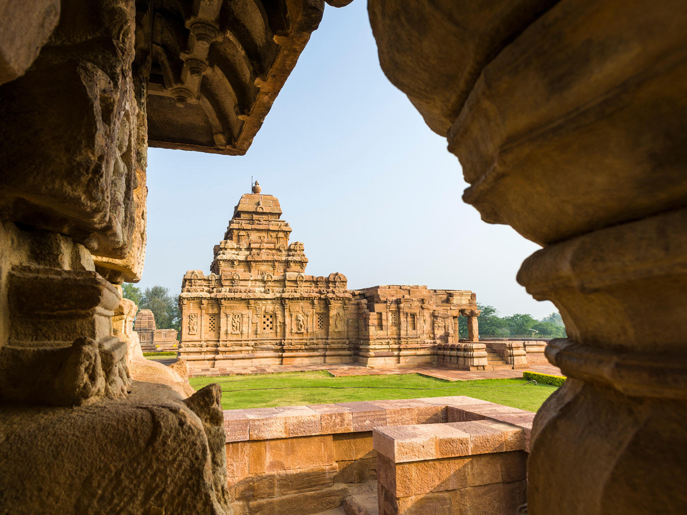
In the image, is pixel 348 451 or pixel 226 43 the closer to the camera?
pixel 226 43

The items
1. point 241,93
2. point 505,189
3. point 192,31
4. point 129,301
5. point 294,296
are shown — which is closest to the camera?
point 505,189

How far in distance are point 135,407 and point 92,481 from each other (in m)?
0.17

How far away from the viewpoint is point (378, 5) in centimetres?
107

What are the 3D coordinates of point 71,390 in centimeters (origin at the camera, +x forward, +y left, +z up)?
(110, 68, -33)

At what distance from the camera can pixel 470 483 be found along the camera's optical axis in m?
3.78

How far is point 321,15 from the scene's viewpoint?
2.30 m

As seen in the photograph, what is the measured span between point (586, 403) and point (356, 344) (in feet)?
50.6

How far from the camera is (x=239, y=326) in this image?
1494 cm

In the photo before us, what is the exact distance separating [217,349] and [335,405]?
403 inches

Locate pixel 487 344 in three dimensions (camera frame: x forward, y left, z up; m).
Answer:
(15.07, -4.70, -2.86)

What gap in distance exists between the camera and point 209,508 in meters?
1.03

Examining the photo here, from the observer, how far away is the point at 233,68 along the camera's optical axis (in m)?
3.13

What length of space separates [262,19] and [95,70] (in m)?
1.74

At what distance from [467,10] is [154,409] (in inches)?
44.0

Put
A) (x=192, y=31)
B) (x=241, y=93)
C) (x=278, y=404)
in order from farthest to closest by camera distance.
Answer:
(x=278, y=404)
(x=241, y=93)
(x=192, y=31)

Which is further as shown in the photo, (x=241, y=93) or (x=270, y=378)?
(x=270, y=378)

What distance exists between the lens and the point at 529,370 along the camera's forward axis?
11857 millimetres

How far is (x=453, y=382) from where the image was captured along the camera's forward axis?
33.6 ft

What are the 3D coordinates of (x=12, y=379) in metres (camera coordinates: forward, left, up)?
(1.12, 0.85, -0.31)

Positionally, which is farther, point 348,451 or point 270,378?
point 270,378

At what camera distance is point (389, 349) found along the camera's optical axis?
15583 mm

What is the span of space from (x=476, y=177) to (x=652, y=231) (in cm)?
41
